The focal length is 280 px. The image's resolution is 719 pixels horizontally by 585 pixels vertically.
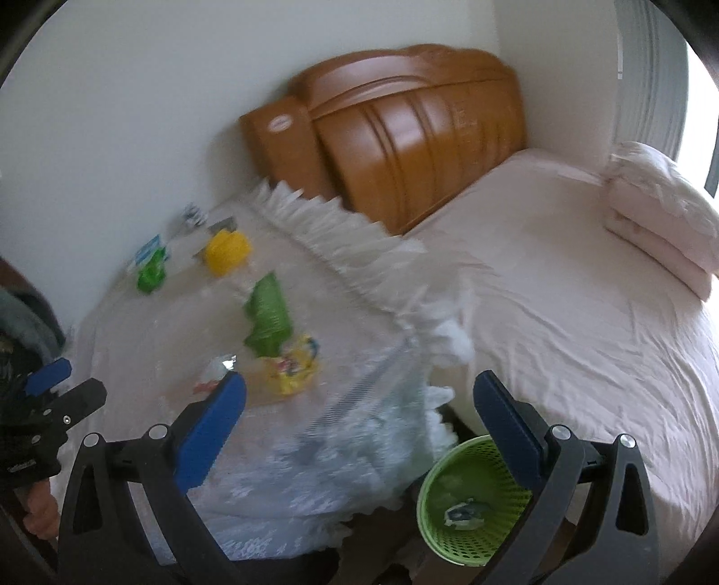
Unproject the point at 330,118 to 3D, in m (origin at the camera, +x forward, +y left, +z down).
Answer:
(0.588, 0.070, -0.445)

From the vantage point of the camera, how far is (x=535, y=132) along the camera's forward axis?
1183 mm

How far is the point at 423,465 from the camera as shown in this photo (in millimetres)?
499

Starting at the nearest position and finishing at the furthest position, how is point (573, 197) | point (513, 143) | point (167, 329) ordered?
point (167, 329) → point (573, 197) → point (513, 143)

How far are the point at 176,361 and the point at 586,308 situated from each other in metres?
0.93

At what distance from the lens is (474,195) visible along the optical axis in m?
0.97

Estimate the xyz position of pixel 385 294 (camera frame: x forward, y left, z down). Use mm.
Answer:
(315, -31, -2)

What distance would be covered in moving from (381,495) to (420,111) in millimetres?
1048

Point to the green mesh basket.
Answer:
(468,500)

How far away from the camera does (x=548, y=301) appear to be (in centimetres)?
62.8

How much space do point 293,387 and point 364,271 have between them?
16.3 cm

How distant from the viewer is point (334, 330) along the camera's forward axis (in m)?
0.30

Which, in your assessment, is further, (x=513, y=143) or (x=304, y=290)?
(x=513, y=143)

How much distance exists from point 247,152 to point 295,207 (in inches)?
11.04

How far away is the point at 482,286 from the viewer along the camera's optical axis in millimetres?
697

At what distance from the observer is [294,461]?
260 mm

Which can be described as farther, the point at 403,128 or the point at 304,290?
the point at 403,128

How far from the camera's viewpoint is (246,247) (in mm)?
413
